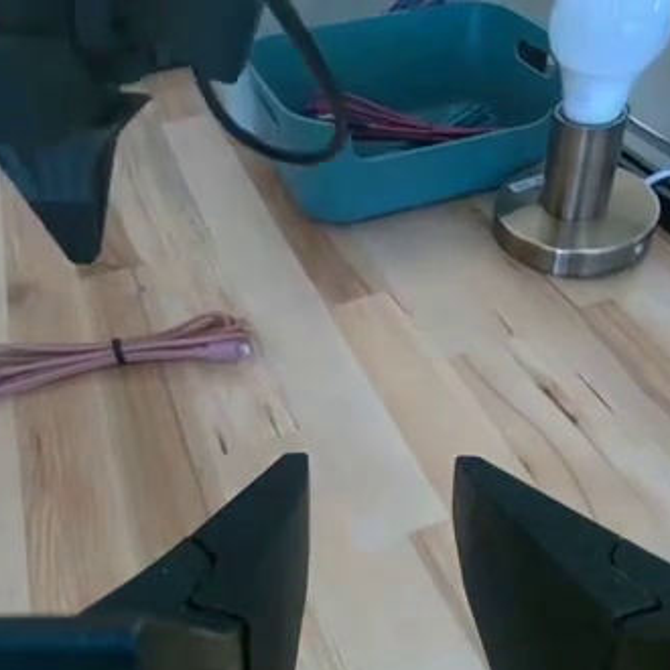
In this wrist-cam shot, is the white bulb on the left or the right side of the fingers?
right
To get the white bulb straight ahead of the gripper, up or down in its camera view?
up
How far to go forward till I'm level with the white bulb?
~25.4 cm
